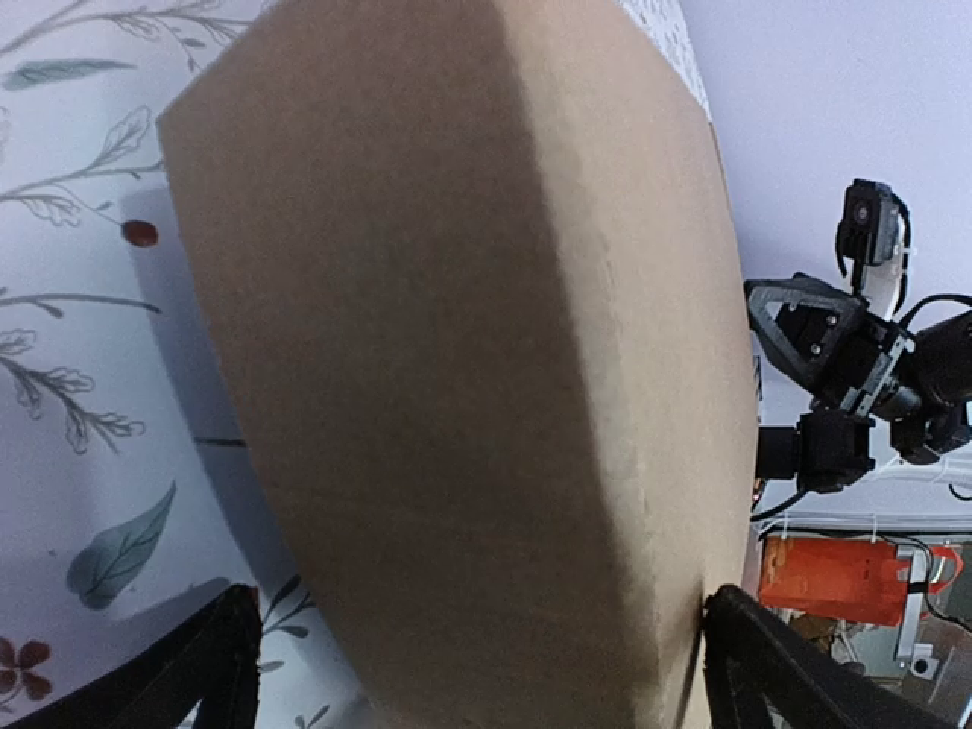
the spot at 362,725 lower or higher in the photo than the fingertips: lower
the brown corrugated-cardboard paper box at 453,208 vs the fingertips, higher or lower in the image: higher
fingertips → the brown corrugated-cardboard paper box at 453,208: 0.08 metres
